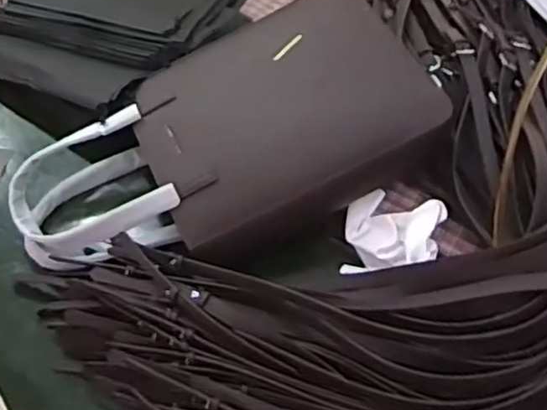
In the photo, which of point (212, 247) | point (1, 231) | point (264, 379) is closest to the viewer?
point (264, 379)

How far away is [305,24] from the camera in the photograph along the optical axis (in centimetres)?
88.3

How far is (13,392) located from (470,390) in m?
0.509

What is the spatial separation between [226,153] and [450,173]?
29.3 cm

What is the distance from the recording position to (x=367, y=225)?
856 mm

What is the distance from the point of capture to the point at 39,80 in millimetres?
925

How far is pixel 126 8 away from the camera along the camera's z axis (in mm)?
1031

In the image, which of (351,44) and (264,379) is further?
(351,44)

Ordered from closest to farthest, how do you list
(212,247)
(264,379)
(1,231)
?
(264,379) → (212,247) → (1,231)

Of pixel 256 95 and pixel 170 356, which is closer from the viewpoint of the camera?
pixel 170 356

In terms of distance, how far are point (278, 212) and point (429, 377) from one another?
244 mm

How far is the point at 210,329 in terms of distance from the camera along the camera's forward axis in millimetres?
723

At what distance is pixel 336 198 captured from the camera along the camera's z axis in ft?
2.663

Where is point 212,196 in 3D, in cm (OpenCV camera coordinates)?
(-7.5, -1.1, 79.0)

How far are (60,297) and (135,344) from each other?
0.402 feet

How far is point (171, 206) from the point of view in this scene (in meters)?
0.785

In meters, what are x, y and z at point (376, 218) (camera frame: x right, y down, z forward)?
(0.133, 0.016, 0.856)

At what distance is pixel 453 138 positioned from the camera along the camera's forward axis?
0.849 m

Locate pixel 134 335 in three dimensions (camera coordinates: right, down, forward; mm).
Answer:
(-160, 149, 746)

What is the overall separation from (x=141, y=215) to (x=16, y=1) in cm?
52.2

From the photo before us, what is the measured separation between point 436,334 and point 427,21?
503 mm

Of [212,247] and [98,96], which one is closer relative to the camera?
[212,247]

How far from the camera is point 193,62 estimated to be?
2.901ft
